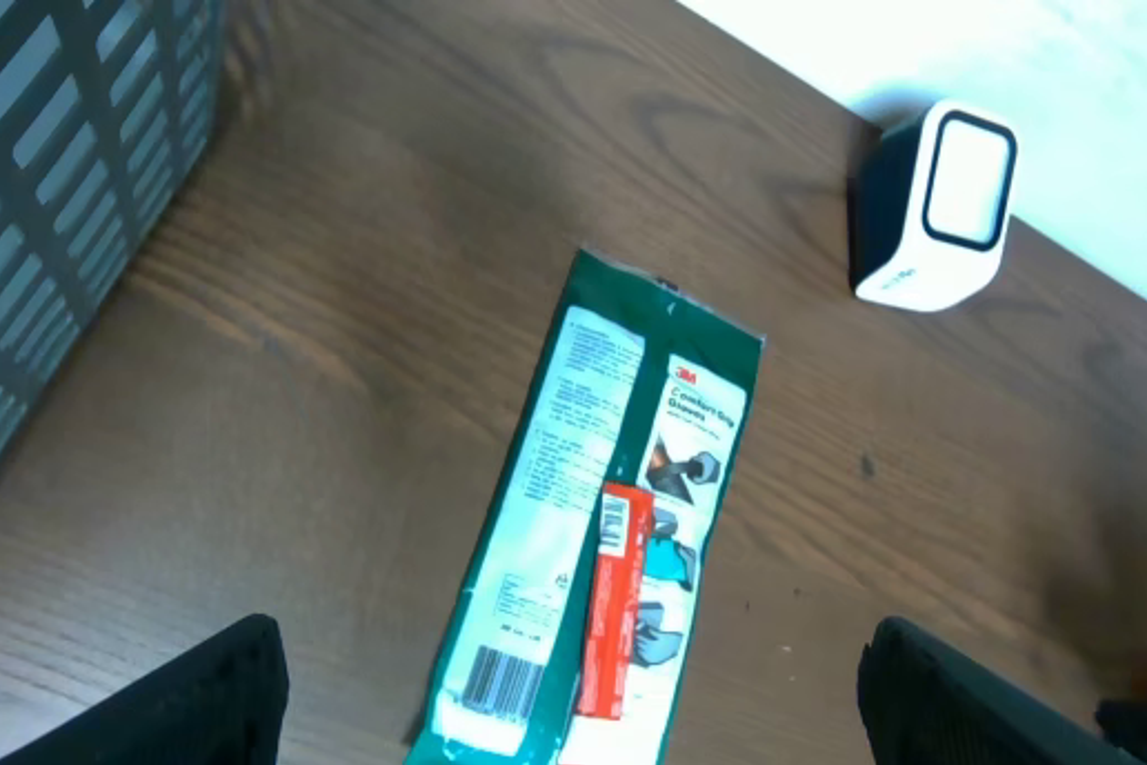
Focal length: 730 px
Query: Does the white barcode label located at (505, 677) have a width above 5 centimetres?
Result: no
Query: in the photo, does the green pack have to go down or up to get to the white barcode label?
Result: down
